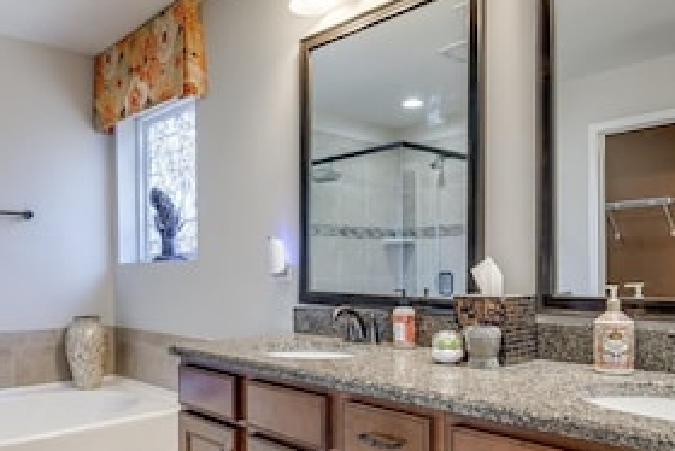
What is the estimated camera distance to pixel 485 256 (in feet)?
5.94

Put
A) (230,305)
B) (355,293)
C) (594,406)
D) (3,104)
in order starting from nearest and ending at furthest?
(594,406) → (355,293) → (230,305) → (3,104)

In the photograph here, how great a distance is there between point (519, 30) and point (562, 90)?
0.24 m

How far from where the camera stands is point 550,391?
117cm

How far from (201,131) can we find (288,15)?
78 centimetres

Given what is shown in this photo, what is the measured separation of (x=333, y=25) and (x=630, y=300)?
1.47 m

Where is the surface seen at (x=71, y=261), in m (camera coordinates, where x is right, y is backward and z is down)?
(-1.60, -3.64, 0.23)

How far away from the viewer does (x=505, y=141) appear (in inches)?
70.2

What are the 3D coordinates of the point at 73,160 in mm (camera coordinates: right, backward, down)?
(-1592, -3692, -376)

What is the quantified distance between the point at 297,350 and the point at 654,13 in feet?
4.47

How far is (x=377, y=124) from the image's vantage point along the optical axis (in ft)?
7.16

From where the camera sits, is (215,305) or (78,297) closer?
(215,305)

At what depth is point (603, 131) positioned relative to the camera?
1577mm

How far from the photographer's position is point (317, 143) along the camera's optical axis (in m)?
2.40

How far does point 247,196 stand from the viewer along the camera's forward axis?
9.03 feet

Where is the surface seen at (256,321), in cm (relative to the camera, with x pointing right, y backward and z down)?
(-36, -266, 44)

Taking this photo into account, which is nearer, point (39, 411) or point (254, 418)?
point (254, 418)

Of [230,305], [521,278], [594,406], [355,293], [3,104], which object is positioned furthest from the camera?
[3,104]

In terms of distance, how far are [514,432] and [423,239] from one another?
0.99 m

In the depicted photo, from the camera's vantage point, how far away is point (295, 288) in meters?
2.47

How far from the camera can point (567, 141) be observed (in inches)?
64.6

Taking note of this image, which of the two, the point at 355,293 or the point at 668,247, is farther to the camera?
the point at 355,293

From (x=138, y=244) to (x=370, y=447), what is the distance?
277 cm
